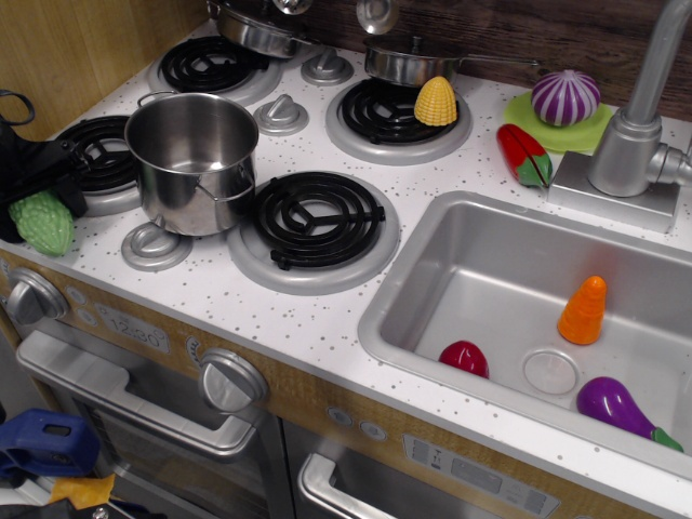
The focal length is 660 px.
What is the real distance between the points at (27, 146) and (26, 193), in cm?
3.5
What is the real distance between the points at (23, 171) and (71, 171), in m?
0.035
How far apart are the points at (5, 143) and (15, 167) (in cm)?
1.7
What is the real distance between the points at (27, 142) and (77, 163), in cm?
3.6
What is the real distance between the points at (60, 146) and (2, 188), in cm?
4.9
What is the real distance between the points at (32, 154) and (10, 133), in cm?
2.1
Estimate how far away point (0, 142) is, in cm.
43.6
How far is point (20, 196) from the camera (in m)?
0.486
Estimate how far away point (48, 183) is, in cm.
48.7
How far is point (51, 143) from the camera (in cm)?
47.5
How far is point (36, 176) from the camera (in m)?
0.485
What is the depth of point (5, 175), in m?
0.456
